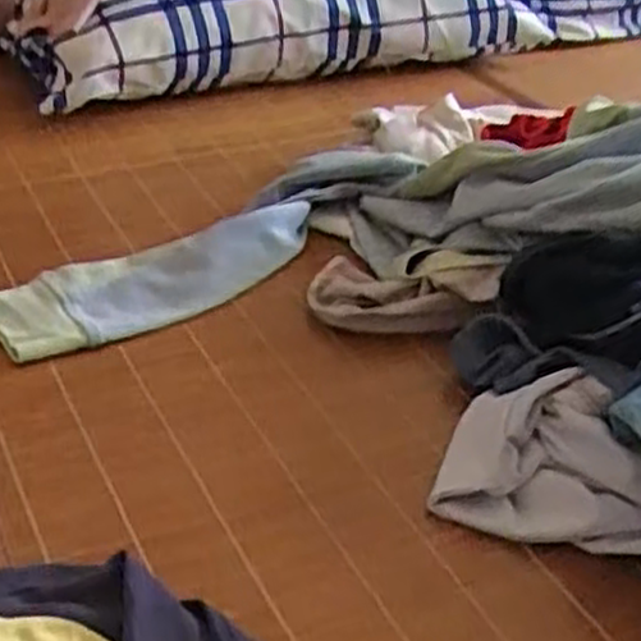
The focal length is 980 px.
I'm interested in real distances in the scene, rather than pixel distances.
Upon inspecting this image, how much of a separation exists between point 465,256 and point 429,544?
0.26 metres

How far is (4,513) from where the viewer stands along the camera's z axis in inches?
22.31

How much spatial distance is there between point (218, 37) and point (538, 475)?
67.7 centimetres

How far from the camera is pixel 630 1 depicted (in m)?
1.42

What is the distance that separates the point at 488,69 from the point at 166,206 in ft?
1.65

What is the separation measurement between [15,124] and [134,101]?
12.7cm

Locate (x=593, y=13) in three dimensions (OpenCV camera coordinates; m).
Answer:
(0.390, -0.439, 1.389)

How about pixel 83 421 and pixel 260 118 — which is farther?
pixel 260 118

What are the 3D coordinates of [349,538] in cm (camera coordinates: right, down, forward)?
(1.8, 12.8, 58.6)

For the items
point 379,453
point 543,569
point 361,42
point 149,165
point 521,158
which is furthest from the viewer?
point 361,42

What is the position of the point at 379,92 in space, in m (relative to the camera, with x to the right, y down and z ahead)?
(0.071, -0.275, 1.178)

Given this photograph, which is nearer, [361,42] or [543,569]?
[543,569]

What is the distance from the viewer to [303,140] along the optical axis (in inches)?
40.70

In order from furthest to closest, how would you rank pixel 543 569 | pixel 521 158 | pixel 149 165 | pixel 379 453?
1. pixel 149 165
2. pixel 521 158
3. pixel 379 453
4. pixel 543 569

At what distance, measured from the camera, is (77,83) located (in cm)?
101.0

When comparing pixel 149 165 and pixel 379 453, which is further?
pixel 149 165

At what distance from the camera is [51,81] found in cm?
106.1

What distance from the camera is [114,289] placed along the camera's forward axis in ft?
2.53

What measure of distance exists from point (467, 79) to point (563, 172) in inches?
20.60

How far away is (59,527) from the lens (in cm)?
58.5

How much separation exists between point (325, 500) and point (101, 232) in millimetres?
440

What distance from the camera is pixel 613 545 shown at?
0.57m

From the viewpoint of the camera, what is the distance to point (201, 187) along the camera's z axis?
3.267 feet
